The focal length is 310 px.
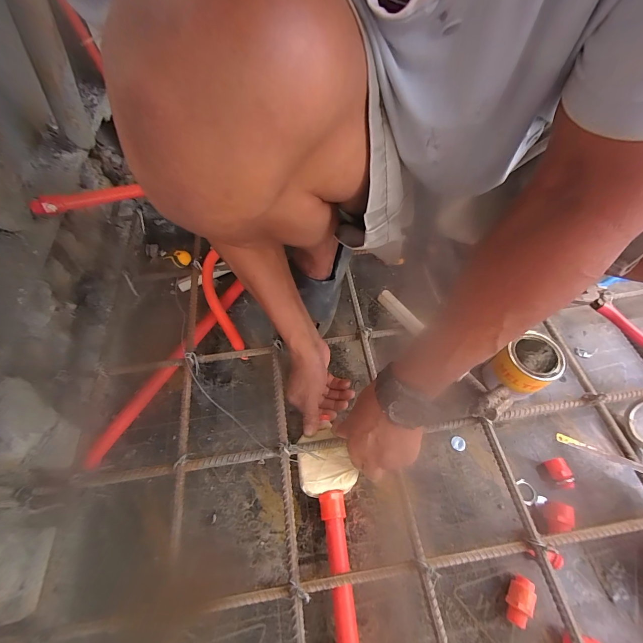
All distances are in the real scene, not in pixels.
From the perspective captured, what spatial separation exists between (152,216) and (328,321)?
0.478 metres

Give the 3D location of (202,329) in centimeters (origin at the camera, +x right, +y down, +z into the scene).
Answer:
(-22.2, 1.6, 58.7)

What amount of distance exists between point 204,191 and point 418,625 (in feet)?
1.730

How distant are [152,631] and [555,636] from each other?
494mm

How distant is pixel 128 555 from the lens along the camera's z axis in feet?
1.340

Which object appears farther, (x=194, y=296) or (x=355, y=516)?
(x=194, y=296)

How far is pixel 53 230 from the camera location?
0.486m

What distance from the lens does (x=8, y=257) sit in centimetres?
45.0

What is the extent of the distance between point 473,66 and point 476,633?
57.3 centimetres

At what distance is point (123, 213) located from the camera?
757mm

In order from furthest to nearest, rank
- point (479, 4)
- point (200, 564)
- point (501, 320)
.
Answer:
1. point (200, 564)
2. point (501, 320)
3. point (479, 4)

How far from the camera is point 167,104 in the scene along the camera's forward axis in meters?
0.128

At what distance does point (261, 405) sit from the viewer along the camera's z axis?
1.749 ft

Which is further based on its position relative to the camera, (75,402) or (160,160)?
(75,402)

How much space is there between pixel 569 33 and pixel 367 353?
1.317 ft

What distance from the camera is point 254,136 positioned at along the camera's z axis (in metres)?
0.137

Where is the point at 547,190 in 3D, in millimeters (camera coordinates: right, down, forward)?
(163, -93, 221)

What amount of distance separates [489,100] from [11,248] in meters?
0.611

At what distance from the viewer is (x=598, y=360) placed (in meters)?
0.559

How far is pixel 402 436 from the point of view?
361mm

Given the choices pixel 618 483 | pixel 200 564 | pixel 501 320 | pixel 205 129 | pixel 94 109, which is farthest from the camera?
pixel 94 109

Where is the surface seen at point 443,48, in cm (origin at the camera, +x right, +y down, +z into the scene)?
(6.7, -14.9, 16.9)
